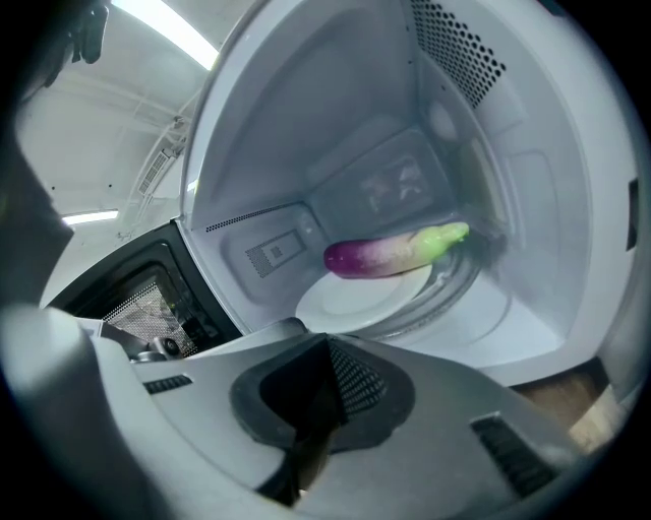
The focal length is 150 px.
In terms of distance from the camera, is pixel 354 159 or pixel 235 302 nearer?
pixel 235 302

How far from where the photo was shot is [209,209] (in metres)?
0.15

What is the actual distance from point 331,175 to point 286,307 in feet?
0.86

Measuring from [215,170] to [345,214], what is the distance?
0.884ft

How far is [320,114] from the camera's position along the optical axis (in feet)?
0.36

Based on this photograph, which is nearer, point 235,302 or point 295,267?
point 235,302

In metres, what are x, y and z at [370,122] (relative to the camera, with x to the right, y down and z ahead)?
(0.060, -0.184, 0.165)

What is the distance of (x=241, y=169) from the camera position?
0.12 m

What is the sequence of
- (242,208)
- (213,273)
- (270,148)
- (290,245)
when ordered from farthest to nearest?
(290,245)
(242,208)
(213,273)
(270,148)

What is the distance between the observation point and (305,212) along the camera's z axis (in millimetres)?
348

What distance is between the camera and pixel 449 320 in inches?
3.16

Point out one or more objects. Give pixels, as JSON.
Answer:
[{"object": "plate", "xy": [350, 302]}]

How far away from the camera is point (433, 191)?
0.729 feet

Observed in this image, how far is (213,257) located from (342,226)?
264 millimetres

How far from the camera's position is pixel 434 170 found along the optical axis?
20.3cm

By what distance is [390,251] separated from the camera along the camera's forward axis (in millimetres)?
138

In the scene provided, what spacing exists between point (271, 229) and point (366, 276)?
206 mm

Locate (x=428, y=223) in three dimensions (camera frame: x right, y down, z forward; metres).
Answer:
(0.180, -0.059, 0.239)
